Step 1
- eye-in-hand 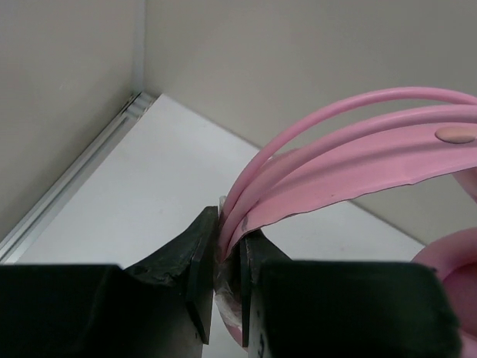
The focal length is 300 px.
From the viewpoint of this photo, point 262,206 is 4.5 inches away.
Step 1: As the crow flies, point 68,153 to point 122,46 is 9.3 inches.
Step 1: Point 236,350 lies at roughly 21.1 inches from the camera.
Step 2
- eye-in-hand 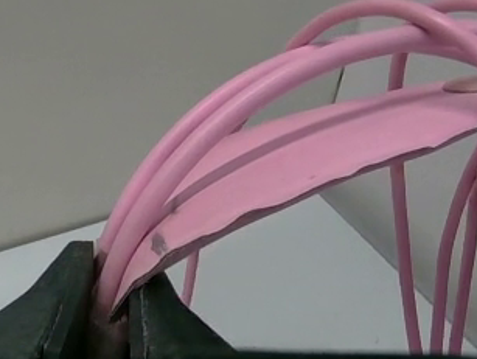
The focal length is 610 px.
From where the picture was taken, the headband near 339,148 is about 5.1 inches away.
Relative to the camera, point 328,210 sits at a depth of 42.7 inches.
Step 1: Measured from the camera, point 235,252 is 4.6 inches away.
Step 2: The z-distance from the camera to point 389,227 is 41.5 inches.
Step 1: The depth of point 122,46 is 23.6 inches.
